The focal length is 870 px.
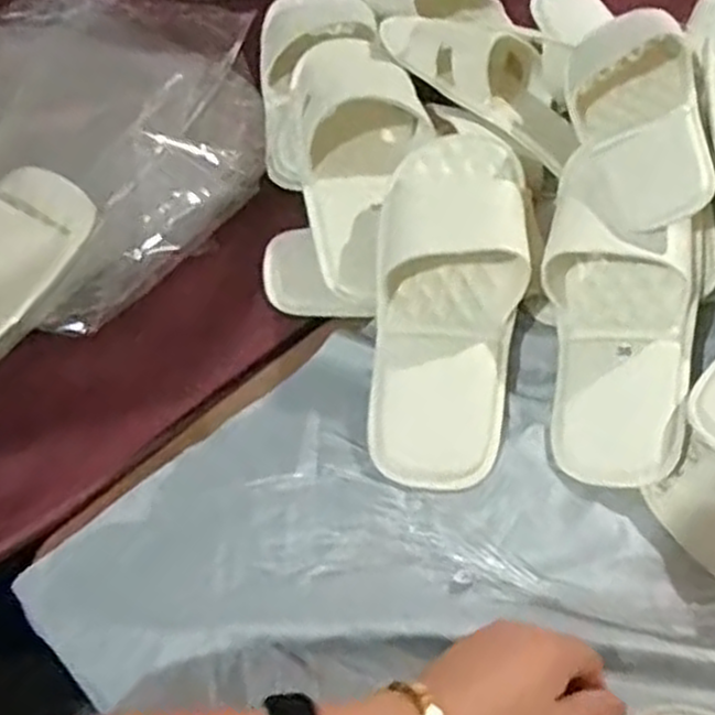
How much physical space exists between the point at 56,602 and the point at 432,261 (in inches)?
12.61

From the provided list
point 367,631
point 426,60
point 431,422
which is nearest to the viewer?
point 367,631

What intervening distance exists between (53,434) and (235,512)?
143 millimetres

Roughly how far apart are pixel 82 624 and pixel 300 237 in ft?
1.072

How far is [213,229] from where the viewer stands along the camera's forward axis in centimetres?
70.5

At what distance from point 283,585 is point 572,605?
0.178 metres

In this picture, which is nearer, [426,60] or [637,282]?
[637,282]

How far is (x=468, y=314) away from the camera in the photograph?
24.45 inches

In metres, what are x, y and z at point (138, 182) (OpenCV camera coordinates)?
(-0.172, -0.140, 0.701)

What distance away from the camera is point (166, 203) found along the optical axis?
2.281 feet

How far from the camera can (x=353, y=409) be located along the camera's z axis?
2.027ft

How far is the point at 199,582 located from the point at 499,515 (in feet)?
0.632

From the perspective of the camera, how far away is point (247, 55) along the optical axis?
848mm

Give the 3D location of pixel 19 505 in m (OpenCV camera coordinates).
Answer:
(-0.218, 0.095, 0.597)

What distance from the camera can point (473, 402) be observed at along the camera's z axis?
0.602 m

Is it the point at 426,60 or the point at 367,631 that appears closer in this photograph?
the point at 367,631

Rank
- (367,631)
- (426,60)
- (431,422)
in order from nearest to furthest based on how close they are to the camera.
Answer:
1. (367,631)
2. (431,422)
3. (426,60)

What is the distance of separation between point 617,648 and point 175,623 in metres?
0.263

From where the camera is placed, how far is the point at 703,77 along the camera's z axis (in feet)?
2.052

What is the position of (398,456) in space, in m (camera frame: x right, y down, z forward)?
(0.029, 0.066, 0.587)

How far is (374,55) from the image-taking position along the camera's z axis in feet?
2.592

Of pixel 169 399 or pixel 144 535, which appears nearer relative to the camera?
pixel 144 535

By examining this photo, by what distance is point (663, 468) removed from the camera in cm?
55.8
